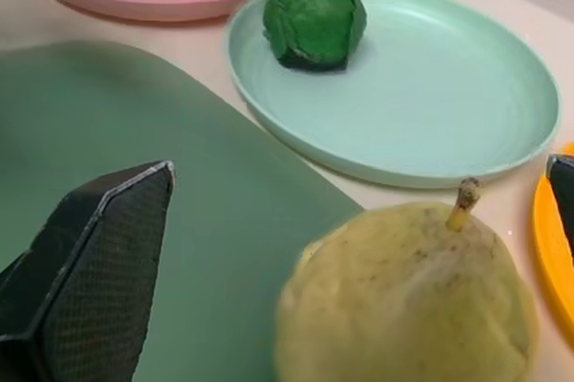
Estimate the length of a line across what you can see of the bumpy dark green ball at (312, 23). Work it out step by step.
Physical size ≈ 5.9 cm
Endpoints: (263, 23), (366, 23)
Size in pixels = 366 - 263 = 103 px
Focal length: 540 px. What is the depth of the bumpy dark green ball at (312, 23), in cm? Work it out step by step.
Distance from the camera = focal length · physical size / size in pixels = 540 · 5.9 / 103 = 30.9 cm
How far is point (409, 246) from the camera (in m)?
0.13
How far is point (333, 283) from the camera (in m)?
0.14
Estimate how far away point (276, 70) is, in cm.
31.8
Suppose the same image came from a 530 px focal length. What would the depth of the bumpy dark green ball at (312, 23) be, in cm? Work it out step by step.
Distance from the camera = focal length · physical size / size in pixels = 530 · 5.9 / 103 = 30.4 cm
